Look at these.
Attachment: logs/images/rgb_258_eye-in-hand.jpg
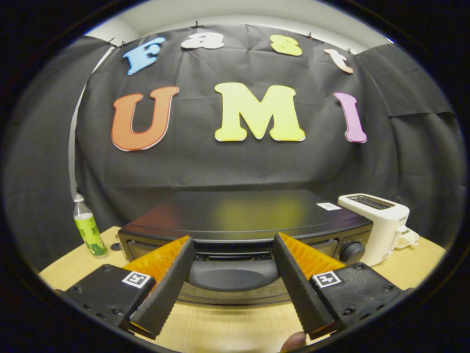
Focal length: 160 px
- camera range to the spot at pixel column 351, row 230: 14.1 cm
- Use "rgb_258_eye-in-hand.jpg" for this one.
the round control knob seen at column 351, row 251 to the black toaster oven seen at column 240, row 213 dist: 16.2 cm
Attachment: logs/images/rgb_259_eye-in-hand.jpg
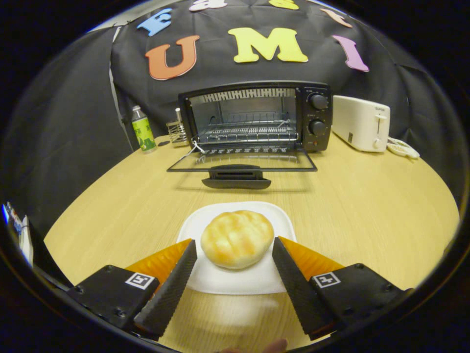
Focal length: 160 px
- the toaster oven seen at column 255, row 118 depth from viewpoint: 50.9 cm
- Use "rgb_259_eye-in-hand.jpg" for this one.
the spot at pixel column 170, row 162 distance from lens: 41.0 cm
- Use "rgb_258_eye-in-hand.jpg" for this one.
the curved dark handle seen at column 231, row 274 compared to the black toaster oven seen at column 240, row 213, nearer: the curved dark handle
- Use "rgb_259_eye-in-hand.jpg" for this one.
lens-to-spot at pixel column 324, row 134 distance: 30.3 cm
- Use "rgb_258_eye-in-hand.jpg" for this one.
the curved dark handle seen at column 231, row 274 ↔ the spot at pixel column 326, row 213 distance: 16.1 cm
